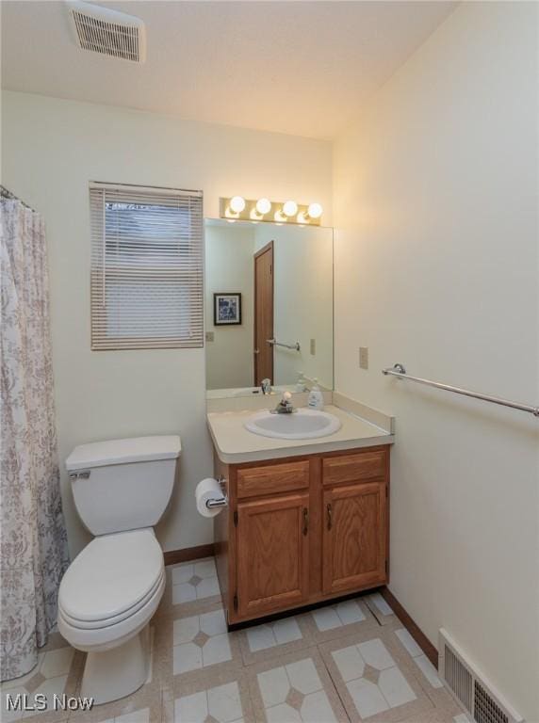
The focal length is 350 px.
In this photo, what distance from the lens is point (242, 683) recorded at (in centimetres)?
139

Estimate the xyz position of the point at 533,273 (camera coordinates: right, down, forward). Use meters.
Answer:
(0.77, -0.26, 1.03)

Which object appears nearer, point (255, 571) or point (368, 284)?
point (255, 571)

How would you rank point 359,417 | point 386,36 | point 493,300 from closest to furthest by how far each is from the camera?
1. point 493,300
2. point 386,36
3. point 359,417

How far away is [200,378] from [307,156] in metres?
1.50

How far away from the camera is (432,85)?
1386 mm

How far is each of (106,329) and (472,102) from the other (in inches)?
73.1

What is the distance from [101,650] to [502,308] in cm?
177

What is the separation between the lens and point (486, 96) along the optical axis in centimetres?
116

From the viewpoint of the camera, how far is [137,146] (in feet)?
6.17

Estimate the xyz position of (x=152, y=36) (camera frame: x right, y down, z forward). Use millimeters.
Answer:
(-456, -1265, 1377)

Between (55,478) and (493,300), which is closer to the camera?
(493,300)

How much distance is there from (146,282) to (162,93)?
92 cm

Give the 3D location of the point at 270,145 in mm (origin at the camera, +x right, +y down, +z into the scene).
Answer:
(8, -1274, 2088)

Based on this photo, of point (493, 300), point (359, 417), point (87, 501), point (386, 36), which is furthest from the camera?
point (359, 417)

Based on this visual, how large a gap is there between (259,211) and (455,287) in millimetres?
1208

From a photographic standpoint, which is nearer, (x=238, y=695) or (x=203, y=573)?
(x=238, y=695)

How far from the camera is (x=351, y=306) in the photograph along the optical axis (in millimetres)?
2072

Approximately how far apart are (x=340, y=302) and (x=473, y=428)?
1155 millimetres

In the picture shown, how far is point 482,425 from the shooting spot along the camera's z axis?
1212 millimetres

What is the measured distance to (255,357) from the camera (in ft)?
7.17

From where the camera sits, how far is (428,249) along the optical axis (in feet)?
4.71

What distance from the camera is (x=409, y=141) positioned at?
5.00ft
